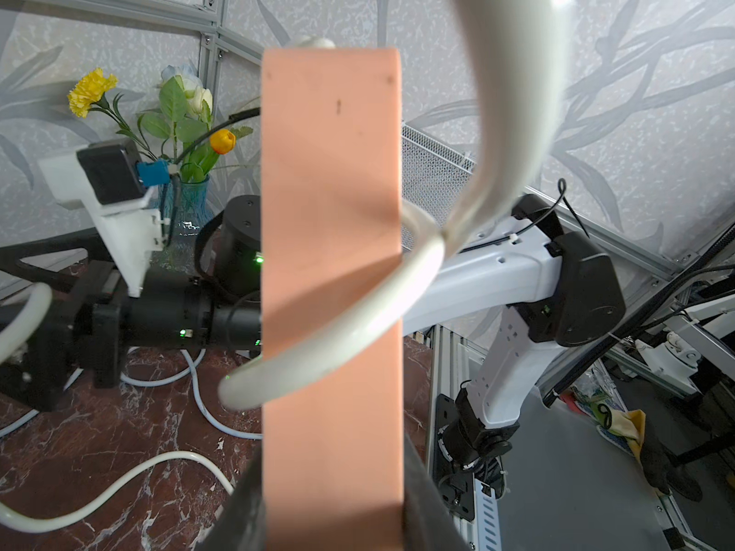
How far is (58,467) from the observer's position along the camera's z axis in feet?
1.058

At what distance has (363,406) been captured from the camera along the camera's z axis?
67mm

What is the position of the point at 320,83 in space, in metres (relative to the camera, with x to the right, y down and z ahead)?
(-0.010, -0.039, 0.066)

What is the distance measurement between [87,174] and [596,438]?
102.5cm

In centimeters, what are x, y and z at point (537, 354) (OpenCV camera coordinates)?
(18.9, 8.3, 37.2)

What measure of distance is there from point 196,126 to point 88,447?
48.0cm

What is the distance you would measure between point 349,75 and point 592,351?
87.0cm

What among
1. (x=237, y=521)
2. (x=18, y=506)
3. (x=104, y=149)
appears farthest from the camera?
(x=18, y=506)

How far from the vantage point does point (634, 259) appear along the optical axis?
0.651m

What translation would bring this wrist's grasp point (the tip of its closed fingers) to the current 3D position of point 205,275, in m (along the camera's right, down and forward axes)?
(-0.122, -0.050, 0.143)

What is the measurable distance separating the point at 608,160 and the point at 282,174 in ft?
2.386

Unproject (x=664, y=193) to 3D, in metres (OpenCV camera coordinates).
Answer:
(0.529, -0.138, 0.615)

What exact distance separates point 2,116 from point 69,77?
0.104 metres

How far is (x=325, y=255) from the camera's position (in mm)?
66

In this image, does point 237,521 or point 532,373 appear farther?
point 532,373

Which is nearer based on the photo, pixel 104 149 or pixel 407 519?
pixel 407 519

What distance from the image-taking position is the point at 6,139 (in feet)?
1.223

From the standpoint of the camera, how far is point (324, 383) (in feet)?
0.217

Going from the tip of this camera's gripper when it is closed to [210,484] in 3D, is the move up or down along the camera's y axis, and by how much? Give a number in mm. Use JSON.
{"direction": "down", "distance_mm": 204}

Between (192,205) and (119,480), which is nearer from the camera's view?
(119,480)

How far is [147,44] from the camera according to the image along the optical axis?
50.9cm

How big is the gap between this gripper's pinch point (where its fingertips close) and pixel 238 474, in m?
0.405

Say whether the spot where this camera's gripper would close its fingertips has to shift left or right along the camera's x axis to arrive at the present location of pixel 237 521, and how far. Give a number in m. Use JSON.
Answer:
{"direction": "left", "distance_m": 0.017}

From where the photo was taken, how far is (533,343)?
0.355 m

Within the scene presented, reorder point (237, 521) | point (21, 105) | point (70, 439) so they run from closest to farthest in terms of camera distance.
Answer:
point (237, 521)
point (70, 439)
point (21, 105)

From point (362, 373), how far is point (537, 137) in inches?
1.98

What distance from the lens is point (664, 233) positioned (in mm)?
645
